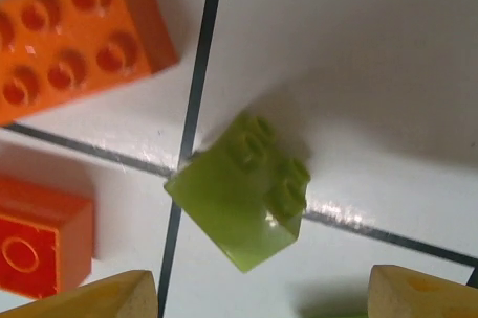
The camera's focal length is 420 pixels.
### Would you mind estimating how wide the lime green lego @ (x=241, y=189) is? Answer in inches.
It's about 1.2 inches across.

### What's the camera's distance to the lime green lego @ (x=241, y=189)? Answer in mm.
Approximately 100 millimetres.

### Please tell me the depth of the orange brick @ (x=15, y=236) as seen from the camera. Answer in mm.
133 millimetres or so.

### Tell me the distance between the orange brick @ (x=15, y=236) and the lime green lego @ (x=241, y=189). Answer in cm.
Around 8.4 centimetres, point to point.

